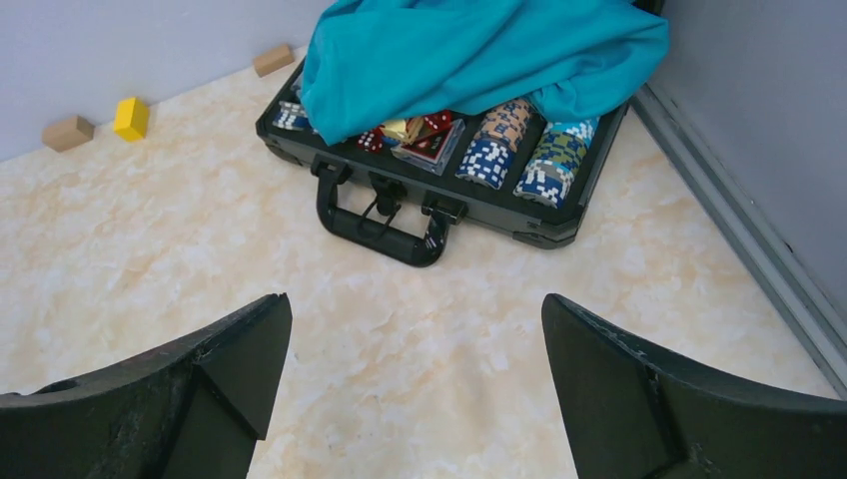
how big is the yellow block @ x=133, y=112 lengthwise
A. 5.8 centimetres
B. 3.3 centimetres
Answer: A
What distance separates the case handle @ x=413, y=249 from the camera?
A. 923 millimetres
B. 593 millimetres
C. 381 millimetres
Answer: C
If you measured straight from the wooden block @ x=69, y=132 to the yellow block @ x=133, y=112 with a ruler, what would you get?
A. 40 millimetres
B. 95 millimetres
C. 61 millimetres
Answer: B
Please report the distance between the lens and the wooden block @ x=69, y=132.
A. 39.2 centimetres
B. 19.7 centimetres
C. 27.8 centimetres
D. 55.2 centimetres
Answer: D
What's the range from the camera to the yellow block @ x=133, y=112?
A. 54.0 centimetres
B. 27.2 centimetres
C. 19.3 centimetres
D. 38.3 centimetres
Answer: A
